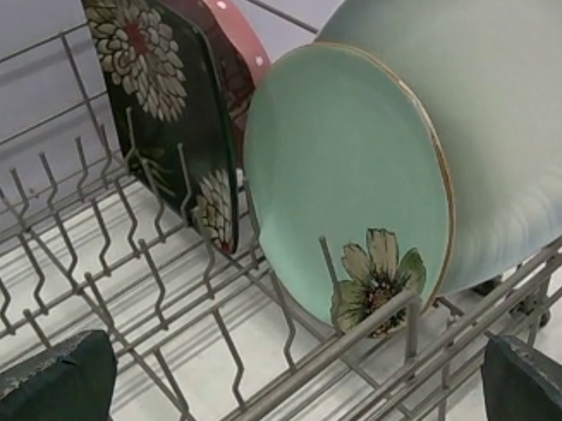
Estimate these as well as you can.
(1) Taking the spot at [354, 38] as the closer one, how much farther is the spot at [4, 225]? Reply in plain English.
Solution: Close to 210 mm.
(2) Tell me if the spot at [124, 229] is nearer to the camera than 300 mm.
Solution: No
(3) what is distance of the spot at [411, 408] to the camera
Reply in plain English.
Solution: Approximately 469 mm.
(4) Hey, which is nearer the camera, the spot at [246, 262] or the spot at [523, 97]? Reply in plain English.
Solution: I'd say the spot at [523, 97].
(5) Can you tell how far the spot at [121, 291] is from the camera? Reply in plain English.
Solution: Roughly 564 mm from the viewpoint.
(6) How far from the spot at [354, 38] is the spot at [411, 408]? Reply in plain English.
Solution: Roughly 256 mm in a straight line.
